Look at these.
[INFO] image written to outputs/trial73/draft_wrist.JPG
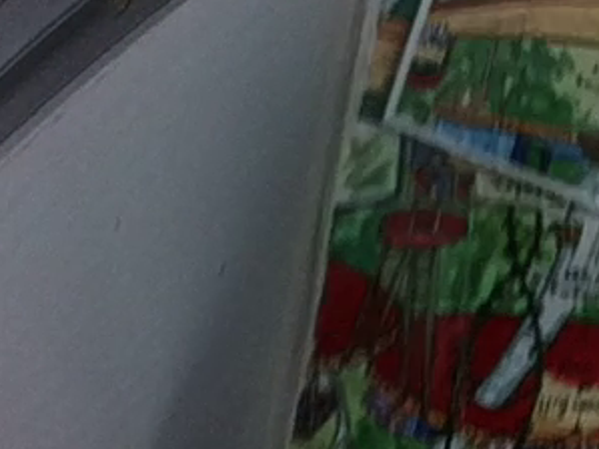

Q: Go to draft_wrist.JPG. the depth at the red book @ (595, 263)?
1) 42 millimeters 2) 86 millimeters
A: 2)
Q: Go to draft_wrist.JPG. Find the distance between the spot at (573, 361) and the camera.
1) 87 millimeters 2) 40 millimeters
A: 1)
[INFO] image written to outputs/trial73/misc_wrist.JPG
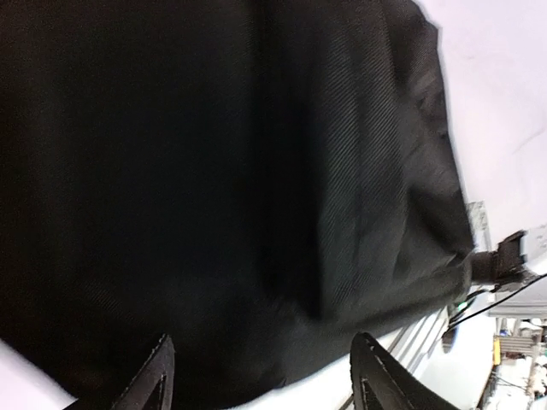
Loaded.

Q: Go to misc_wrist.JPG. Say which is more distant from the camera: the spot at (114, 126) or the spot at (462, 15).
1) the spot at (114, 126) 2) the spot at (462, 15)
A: 2)
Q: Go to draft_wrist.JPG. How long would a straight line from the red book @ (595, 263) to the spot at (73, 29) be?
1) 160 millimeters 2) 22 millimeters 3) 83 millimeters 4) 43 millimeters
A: 3)
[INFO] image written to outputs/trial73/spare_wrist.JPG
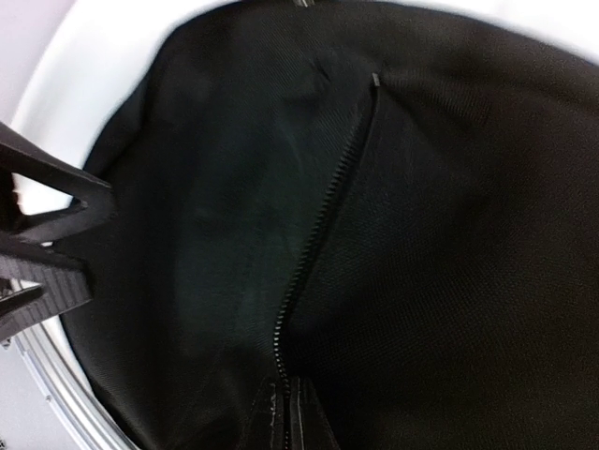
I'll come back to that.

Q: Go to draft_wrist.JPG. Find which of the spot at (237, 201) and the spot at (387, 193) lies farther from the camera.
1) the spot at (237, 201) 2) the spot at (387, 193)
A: 1)
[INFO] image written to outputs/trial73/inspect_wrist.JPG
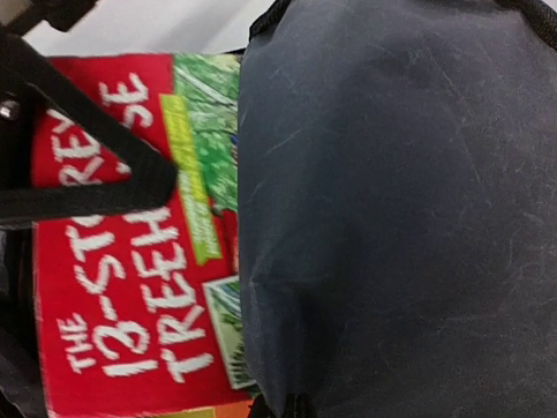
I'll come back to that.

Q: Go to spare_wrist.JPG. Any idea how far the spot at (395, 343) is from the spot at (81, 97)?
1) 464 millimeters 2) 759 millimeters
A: 1)
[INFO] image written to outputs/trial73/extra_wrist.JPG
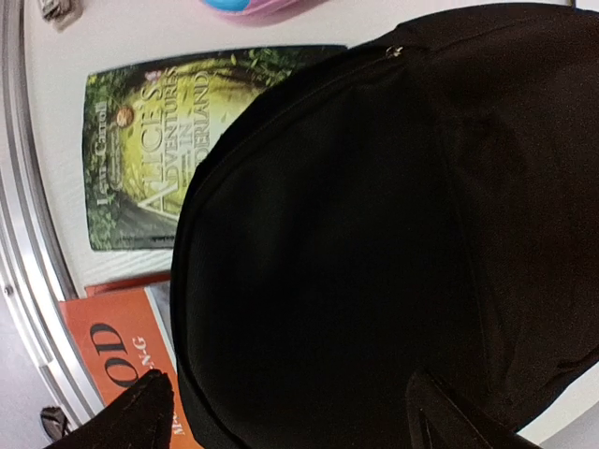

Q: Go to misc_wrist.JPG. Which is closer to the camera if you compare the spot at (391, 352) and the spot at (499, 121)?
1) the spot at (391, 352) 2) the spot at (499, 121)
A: 1)
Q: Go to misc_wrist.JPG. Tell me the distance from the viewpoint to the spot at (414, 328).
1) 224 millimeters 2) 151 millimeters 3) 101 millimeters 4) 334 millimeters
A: 4)
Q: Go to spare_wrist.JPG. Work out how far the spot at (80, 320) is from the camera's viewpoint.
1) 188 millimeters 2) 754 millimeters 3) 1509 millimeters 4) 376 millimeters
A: 1)
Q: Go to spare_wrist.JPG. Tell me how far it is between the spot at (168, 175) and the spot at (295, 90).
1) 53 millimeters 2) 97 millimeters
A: 2)
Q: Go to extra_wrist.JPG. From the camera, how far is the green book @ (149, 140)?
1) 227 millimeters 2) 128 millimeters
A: 1)
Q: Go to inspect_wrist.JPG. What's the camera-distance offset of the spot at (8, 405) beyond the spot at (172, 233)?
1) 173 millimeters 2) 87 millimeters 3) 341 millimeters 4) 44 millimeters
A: 4)
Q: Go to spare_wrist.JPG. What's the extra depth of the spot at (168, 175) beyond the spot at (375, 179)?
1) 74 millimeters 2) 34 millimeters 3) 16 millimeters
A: 1)
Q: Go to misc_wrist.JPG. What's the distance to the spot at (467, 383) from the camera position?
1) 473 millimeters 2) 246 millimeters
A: 1)
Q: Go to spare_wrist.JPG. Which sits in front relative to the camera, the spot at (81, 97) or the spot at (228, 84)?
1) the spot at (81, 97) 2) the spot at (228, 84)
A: 2)
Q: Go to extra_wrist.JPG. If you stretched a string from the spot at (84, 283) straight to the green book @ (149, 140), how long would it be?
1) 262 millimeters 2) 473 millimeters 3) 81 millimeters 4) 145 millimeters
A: 4)
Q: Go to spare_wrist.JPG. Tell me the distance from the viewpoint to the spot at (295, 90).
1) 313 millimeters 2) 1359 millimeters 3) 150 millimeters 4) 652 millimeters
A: 3)
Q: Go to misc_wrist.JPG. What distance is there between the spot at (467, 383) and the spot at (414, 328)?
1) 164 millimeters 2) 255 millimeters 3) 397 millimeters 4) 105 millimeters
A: 3)
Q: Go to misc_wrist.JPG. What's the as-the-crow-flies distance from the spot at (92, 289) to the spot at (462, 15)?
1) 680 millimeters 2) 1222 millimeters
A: 1)
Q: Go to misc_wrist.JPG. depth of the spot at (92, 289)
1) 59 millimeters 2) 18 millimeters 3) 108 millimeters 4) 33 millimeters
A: 3)
